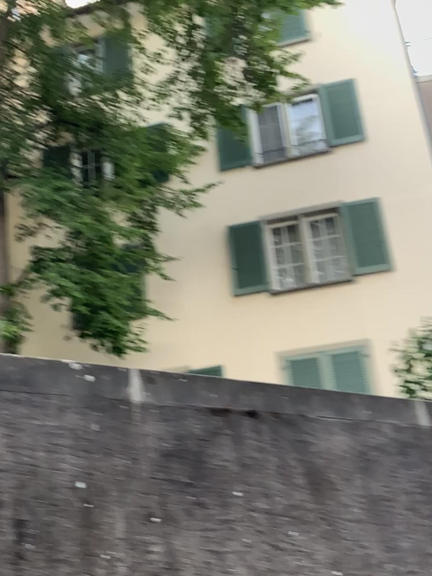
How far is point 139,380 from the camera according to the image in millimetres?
2790

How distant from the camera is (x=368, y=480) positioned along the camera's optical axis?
3.27m

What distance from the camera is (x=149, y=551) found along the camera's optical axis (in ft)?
8.07

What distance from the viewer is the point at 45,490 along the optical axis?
7.71 ft

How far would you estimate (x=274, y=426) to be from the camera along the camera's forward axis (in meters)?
3.10

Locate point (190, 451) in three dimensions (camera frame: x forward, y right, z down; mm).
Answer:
(2782, -102, 664)

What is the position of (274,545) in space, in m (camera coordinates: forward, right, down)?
(2.79, 0.24, 1.05)

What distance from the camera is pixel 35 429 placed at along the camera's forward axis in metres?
2.44

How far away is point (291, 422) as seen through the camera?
316 centimetres

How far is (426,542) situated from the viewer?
3.29 meters

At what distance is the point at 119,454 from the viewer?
259cm
